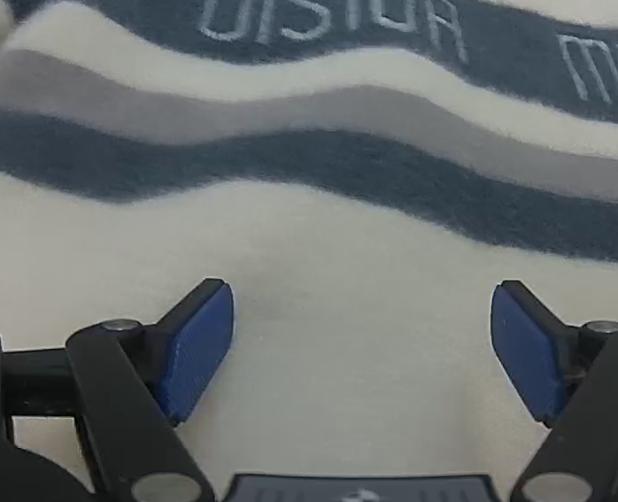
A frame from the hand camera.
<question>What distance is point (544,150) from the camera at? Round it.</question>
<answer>27 centimetres or so.</answer>
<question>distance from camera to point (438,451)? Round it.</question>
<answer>18 centimetres.</answer>
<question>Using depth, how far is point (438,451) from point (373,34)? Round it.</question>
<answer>It comes to 19 centimetres.</answer>
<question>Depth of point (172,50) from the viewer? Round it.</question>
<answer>28 centimetres from the camera.</answer>
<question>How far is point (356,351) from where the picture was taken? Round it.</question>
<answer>It's roughly 20 centimetres from the lens.</answer>
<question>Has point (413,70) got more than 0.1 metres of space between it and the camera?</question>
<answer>yes</answer>
